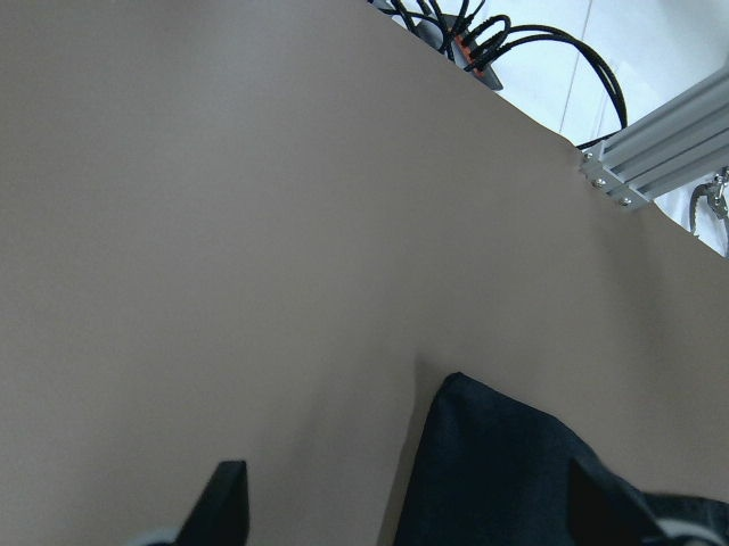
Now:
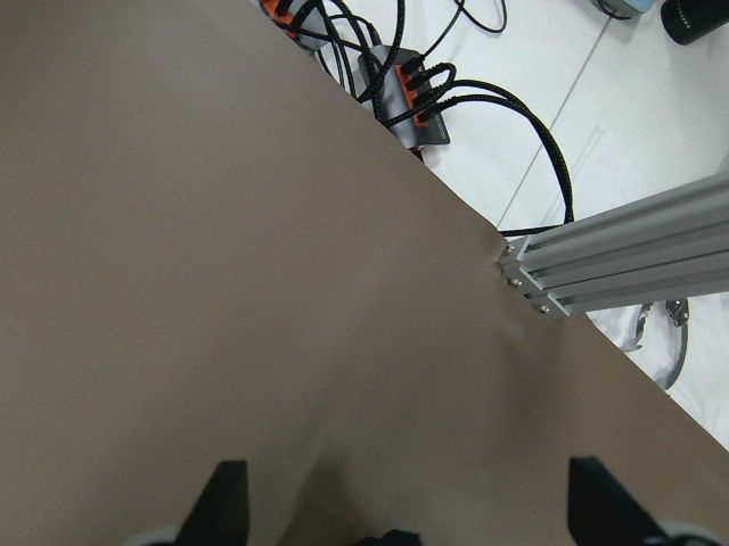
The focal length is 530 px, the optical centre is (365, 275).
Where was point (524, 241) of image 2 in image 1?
[600, 146]
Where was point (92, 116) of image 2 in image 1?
[256, 93]
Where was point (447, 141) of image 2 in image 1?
[500, 87]
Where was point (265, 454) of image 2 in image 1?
[449, 341]
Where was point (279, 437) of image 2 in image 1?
[455, 327]
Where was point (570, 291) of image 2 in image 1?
[647, 179]
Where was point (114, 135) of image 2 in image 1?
[275, 106]
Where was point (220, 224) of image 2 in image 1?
[368, 166]
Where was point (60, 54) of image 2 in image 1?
[221, 47]
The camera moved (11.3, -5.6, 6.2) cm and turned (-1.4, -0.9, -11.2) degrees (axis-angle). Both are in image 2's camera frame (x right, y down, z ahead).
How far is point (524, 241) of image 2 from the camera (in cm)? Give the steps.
Match in image 1: (600, 146)
Lens distortion: small
Without the rotation = (600, 146) rotated by (1.4, 0.9, 11.2) degrees = (633, 181)
Shift in x = 633 - 524 = 109 px
Pixels from centre = 633 - 365 = 268 px
Depth = (focal length × move right - pixels from centre × move ahead) / shift = (530 × 11.3 - 268 × 6.2) / 109 = (5989 - 1661.6) / 109 = 4327.4 / 109 = 39.7 cm
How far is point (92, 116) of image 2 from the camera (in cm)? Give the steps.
Match in image 1: (256, 93)
Lens distortion: small
Without the rotation = (256, 93) rotated by (1.4, 0.9, 11.2) degrees = (303, 62)
Shift in x = 303 - 92 = 211 px
Pixels from centre = 303 - 365 = -62 px
Depth = (focal length × move right - pixels from centre × move ahead) / shift = (530 × 11.3 - (-62) × 6.2) / 211 = (5989 - (-384.4)) / 211 = 6373.4 / 211 = 30.2 cm
